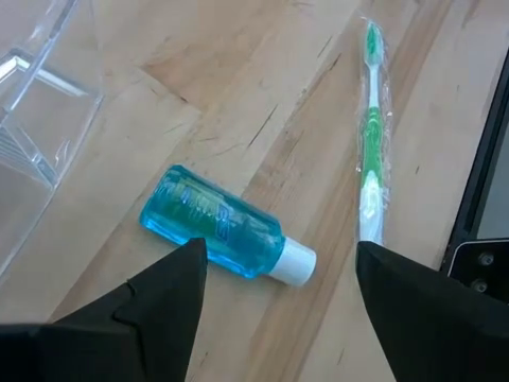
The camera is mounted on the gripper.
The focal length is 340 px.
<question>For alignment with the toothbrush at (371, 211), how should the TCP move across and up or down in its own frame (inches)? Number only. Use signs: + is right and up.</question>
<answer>[2.5, -1.0]</answer>
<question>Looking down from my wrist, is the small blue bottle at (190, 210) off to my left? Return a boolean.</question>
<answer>True</answer>
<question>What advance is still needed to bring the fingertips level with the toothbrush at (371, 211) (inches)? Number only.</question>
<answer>3.8</answer>
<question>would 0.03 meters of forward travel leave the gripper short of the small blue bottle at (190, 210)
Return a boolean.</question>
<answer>True</answer>
